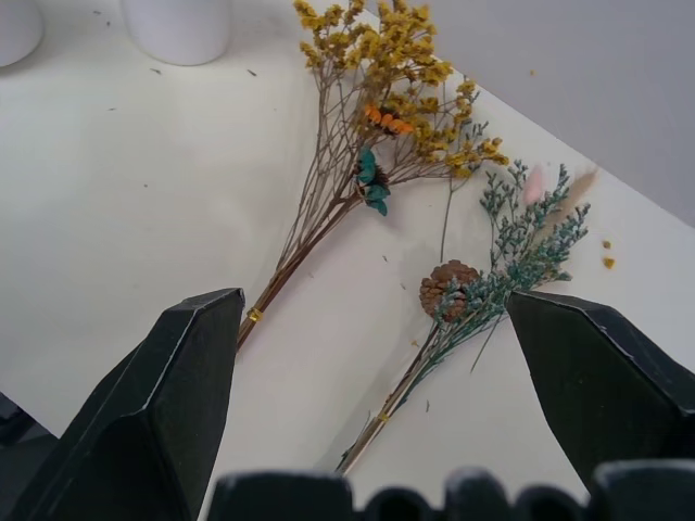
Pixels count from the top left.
[INFO] nearer to lens (point (x=471, y=328) / point (x=568, y=98)): Point (x=471, y=328)
[INFO] point (x=282, y=371) camera depth: 0.26 m
[INFO] distance between point (x=674, y=439) and point (x=379, y=205): 0.27 m
